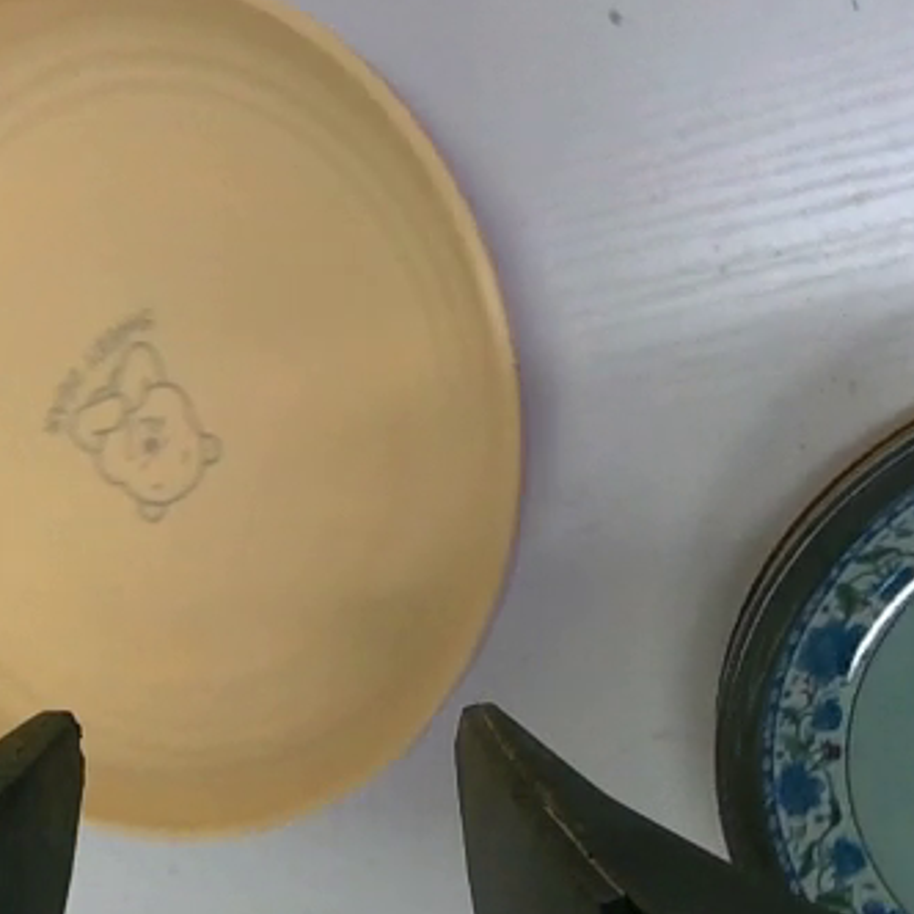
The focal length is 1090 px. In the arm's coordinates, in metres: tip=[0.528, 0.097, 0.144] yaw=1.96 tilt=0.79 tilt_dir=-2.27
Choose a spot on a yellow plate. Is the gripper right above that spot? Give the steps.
Yellow plate: at (150, 397)
Spot straight below the gripper: (469, 602)
Gap right in the picture ≈ -0.085 m
Gap up in the picture ≈ 0.043 m
Picture right, in the arm's axes = (cos(yaw), sin(yaw)) = (cos(1.96), sin(1.96)) = (-0.379, 0.925)
Picture up, in the arm's axes = (-sin(yaw), cos(yaw)) = (-0.925, -0.379)
Move = gap right · picture right + gap up · picture up = -0.085 · (-0.379, 0.925) + 0.043 · (-0.925, -0.379) = (-0.008, -0.095) m
New position = tip + move = (0.528, 0.097) + (-0.008, -0.095) = (0.520, 0.002) m
Distance to move = √((-0.008)² + (-0.095)²) = 0.095 m
Lined up (within 0.02 m)? 0.095 ≥ 0.02, so no
